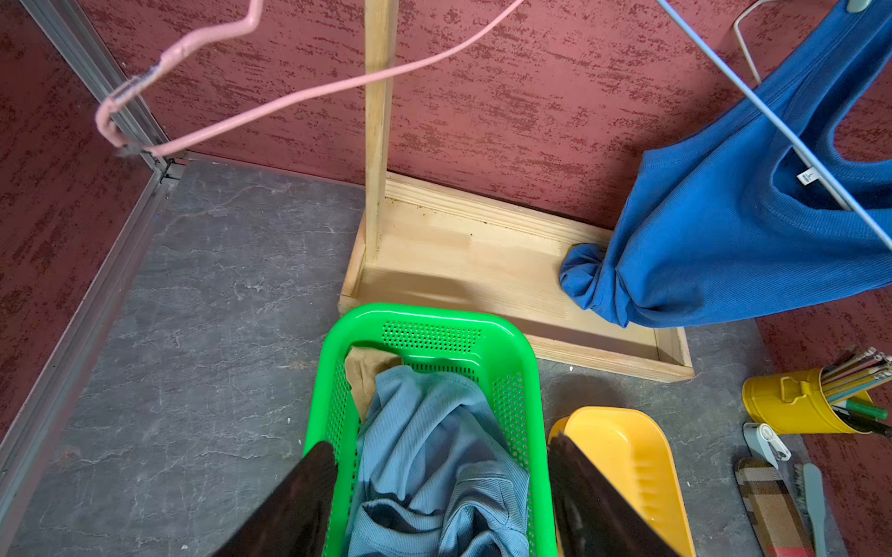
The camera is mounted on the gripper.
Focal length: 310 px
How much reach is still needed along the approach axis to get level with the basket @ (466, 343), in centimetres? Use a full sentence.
Moving straight along its axis, the tool tip reaches the level of the basket @ (466, 343) after 30.1 cm.
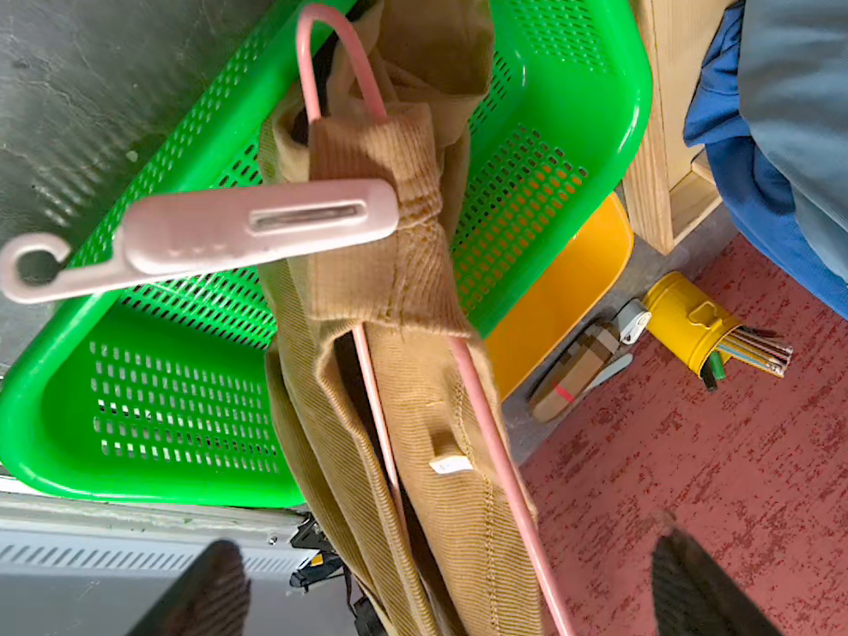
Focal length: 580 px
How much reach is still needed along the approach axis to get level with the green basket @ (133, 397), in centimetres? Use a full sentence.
Moving straight along its axis, the tool tip reaches the level of the green basket @ (133, 397) after 20.5 cm.
